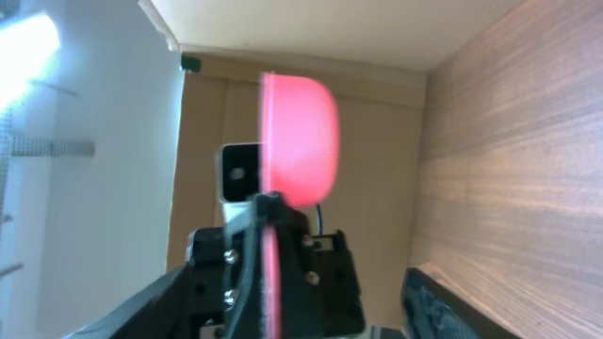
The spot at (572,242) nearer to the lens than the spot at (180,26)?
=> Yes
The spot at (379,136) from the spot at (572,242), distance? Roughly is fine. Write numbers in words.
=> Five hundred forty-six millimetres
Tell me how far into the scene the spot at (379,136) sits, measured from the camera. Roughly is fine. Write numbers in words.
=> Nine hundred four millimetres
